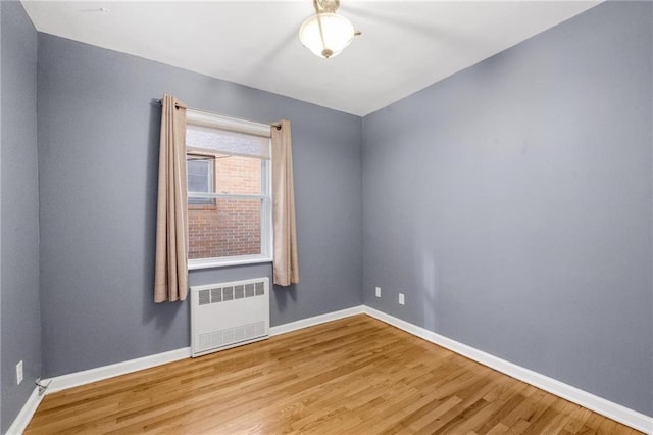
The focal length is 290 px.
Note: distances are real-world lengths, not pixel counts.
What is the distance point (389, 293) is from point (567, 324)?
70.3 inches

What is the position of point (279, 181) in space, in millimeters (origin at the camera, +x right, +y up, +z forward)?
(-524, 400, 3188)

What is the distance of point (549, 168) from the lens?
218 centimetres

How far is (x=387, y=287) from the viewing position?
11.8 feet

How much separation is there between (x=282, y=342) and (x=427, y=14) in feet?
10.3

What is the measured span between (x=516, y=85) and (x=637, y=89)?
746 mm

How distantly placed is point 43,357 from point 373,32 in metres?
3.52

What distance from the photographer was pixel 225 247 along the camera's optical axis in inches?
131

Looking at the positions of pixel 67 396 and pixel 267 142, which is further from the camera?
pixel 267 142

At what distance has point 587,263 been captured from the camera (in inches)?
78.6

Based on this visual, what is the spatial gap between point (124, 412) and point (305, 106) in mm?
3269

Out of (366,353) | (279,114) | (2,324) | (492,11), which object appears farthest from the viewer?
(279,114)

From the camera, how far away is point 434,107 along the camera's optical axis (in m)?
3.05

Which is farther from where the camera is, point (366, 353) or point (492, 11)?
point (366, 353)

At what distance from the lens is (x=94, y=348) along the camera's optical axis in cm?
234

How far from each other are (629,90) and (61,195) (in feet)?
13.2

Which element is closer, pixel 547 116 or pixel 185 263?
pixel 547 116

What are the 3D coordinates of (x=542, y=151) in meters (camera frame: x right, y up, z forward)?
(1.66, 0.51, 2.22)

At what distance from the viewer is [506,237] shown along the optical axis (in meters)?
2.46

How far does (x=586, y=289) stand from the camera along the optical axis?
200cm

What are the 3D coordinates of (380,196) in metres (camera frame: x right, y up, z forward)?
(0.69, 0.27, 3.73)

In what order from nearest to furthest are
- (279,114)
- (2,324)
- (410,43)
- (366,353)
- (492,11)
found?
(2,324) < (492,11) < (410,43) < (366,353) < (279,114)

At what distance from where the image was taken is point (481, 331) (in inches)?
103
